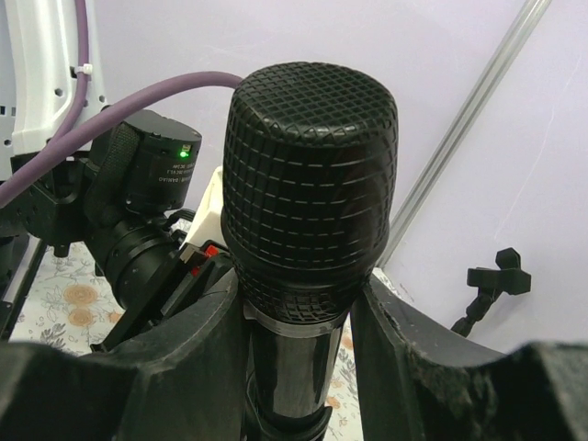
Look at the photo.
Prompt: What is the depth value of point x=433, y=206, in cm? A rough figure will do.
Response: 92 centimetres

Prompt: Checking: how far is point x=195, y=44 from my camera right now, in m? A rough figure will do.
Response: 0.67 metres

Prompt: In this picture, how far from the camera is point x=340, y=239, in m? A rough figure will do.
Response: 0.10 metres

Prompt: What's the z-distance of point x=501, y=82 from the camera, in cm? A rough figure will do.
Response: 83 centimetres

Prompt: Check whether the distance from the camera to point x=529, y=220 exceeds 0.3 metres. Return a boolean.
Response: true

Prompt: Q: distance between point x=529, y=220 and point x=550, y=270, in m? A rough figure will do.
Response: 0.10 metres

